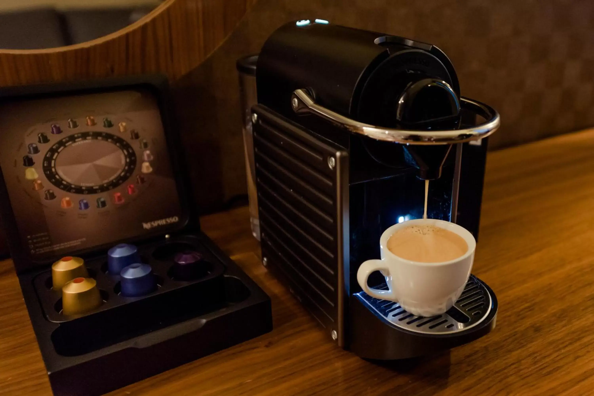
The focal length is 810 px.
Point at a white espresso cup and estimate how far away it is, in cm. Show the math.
Position in the image: (420, 275)
Edge pixels: (359, 282), (471, 267)
Apparent size = √((471 − 359)² + (282 − 267)²) = 113 px
Real size ≈ 8.6 cm
Depth = focal length × real size ÷ apparent size = 810 × 8.6 ÷ 113 = 61.6 cm
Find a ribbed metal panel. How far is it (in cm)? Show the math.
Position in the image: (303, 214)
Edge pixels: (278, 116), (340, 344)
Apparent size = √((340 − 278)² + (344 − 116)²) = 236 px
Real size ≈ 20.4 cm
Depth = focal length × real size ÷ apparent size = 810 × 20.4 ÷ 236 = 70.0 cm
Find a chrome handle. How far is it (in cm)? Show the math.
Position in the image: (403, 135)
Edge pixels: (293, 108), (496, 130)
Apparent size = √((496 − 293)² + (130 − 108)²) = 204 px
Real size ≈ 14.9 cm
Depth = focal length × real size ÷ apparent size = 810 × 14.9 ÷ 204 = 59.2 cm
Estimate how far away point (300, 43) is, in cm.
69.3
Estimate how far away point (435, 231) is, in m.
0.645
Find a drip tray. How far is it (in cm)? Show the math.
Position in the image: (438, 323)
Edge pixels: (369, 308), (491, 307)
Apparent size = √((491 − 369)² + (308 − 307)²) = 122 px
Real size ≈ 9.6 cm
Depth = focal length × real size ÷ apparent size = 810 × 9.6 ÷ 122 = 63.7 cm
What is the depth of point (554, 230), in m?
0.871
